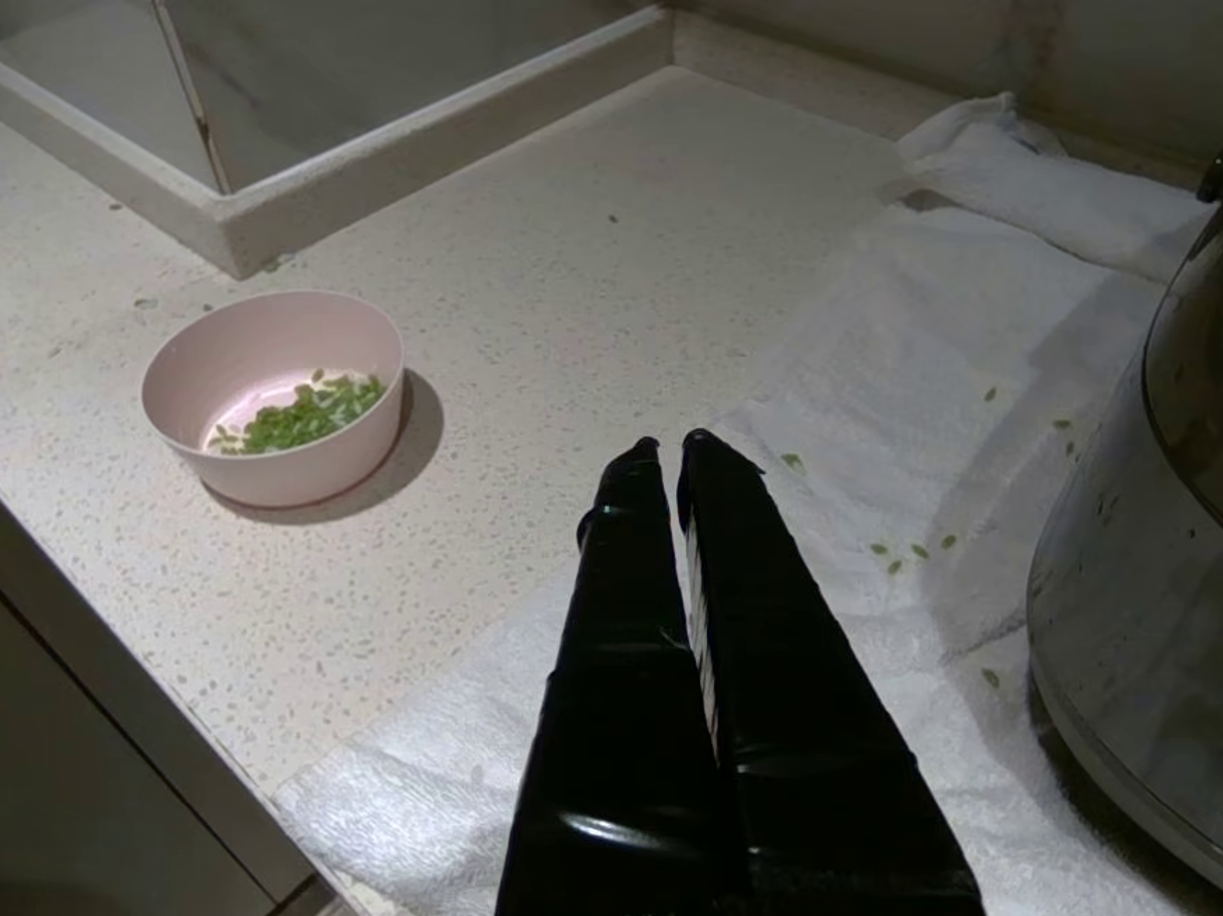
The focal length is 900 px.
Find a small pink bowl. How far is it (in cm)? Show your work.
Location: (229, 367)
Endpoints: (142, 399), (400, 399)
Apparent size = 400 - 142 = 258 px
True size ≈ 12.0 cm
Distance = focal length · true size / apparent size = 900 · 12.0 / 258 = 41.9 cm
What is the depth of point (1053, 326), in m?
0.477
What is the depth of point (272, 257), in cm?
54.5
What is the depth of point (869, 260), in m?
0.528
